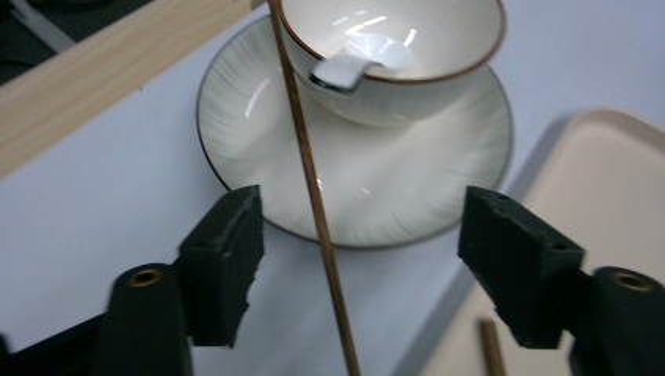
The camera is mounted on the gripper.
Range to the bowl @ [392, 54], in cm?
20.9
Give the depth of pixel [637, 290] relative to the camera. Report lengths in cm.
6.1
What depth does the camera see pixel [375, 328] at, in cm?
17.4
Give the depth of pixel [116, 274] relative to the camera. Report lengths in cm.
17.9
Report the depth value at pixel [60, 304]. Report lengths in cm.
17.2
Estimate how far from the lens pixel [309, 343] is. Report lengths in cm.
17.0
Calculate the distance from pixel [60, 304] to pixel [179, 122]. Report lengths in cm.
12.0
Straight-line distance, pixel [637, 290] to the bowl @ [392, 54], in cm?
18.0
